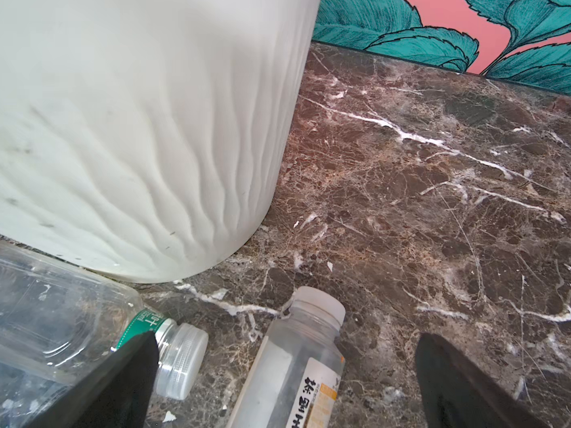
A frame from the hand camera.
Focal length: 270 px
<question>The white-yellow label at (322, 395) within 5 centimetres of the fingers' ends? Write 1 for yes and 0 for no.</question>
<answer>0</answer>
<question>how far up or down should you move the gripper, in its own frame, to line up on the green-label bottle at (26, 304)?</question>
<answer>down by 4.4 centimetres</answer>
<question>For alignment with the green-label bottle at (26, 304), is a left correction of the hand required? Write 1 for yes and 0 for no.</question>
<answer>1</answer>
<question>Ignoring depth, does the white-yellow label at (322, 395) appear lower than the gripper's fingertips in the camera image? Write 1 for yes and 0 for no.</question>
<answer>1</answer>
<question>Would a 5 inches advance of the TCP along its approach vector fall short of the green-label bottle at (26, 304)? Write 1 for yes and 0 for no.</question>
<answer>0</answer>
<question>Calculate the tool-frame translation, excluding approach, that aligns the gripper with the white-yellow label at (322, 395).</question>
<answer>right by 2.4 centimetres, down by 8.6 centimetres</answer>
